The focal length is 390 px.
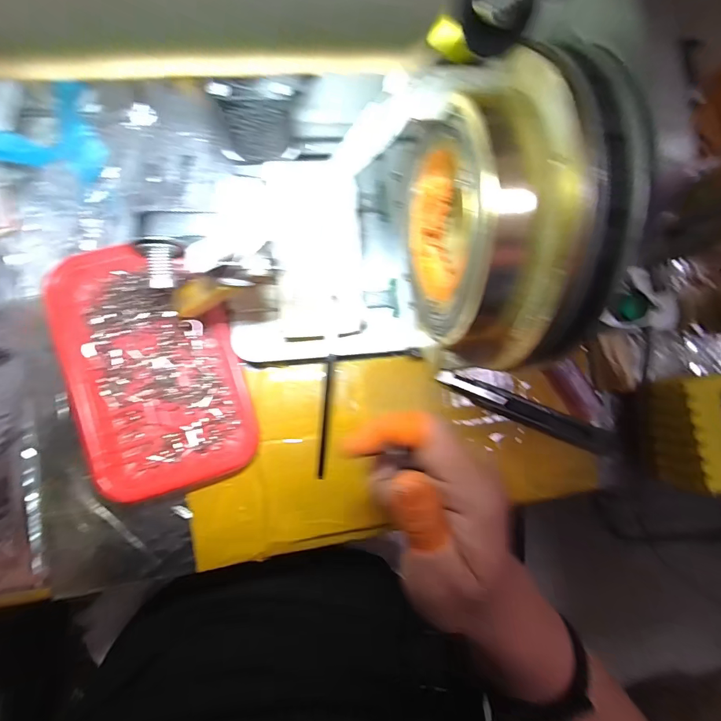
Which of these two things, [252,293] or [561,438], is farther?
[561,438]

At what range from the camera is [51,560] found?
10.64 inches

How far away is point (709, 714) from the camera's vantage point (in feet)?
3.62

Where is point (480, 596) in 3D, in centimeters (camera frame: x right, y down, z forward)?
(5.6, 11.1, 18.5)

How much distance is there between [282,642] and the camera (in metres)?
0.32

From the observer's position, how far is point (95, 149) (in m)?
0.29

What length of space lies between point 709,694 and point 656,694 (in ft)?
0.44

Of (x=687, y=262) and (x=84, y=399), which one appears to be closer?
(x=84, y=399)

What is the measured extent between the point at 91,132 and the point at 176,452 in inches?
9.51

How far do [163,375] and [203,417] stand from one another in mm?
42

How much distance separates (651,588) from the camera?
45.98 inches

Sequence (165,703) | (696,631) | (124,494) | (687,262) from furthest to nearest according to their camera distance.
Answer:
1. (696,631)
2. (687,262)
3. (165,703)
4. (124,494)

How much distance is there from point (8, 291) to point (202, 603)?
0.27 metres

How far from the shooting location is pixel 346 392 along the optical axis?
0.30 m

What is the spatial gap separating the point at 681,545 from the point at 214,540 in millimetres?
1226

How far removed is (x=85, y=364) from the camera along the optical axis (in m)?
0.27

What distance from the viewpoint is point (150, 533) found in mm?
273

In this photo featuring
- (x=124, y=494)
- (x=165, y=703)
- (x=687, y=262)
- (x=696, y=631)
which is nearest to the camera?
(x=124, y=494)

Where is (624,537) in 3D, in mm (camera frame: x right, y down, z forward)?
(799, 535, 1194)

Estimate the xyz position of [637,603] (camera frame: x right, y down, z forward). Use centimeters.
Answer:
(86.5, 76.0, 123.3)

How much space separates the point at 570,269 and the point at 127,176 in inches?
12.62

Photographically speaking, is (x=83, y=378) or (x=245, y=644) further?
(x=245, y=644)

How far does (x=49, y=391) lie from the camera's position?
272 mm
